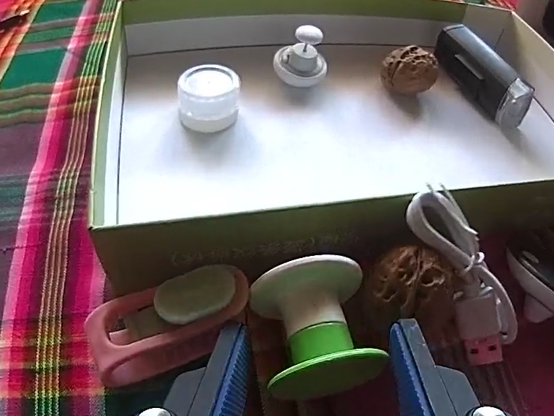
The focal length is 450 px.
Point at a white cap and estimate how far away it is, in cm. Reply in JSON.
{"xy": [206, 88], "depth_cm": 17.6}
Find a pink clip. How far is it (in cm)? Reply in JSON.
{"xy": [121, 359], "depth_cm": 10.5}
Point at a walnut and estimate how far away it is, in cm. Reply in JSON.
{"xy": [409, 72], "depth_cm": 20.6}
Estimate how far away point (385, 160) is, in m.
0.19
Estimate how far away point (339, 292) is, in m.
0.12
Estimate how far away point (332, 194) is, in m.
0.17
